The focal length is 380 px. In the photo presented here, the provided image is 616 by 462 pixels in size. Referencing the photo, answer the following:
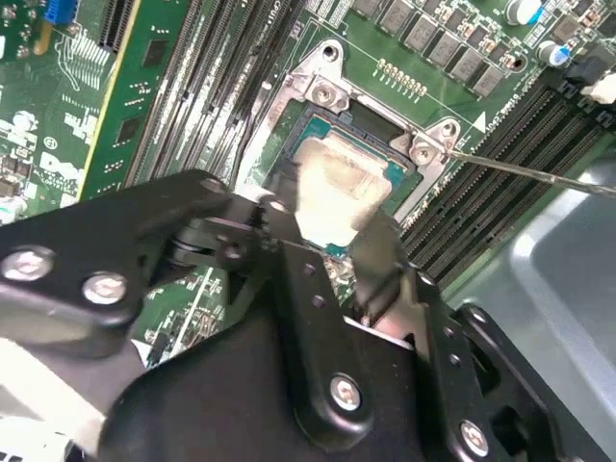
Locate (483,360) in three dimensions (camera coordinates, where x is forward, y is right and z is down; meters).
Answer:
(0.103, 0.048, 0.036)

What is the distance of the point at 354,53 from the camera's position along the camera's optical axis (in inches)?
5.39

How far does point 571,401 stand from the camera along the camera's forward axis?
0.130 metres

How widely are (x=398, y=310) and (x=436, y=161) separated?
74mm

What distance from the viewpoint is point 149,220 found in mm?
82

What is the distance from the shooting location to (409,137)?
0.151 meters

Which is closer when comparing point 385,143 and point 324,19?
point 324,19

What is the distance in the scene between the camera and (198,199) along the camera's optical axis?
9.9cm

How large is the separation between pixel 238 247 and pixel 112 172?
2.97 inches

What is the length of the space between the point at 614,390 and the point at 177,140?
17.7 centimetres

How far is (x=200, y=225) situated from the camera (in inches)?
3.79

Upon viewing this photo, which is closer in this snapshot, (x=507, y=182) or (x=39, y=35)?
(x=39, y=35)

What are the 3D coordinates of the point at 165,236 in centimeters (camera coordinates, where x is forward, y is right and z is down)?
(8.8, -3.2, 0.2)

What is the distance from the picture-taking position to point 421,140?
0.150 metres

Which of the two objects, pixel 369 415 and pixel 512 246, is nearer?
pixel 369 415

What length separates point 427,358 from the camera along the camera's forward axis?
84mm

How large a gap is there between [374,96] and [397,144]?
0.069 ft
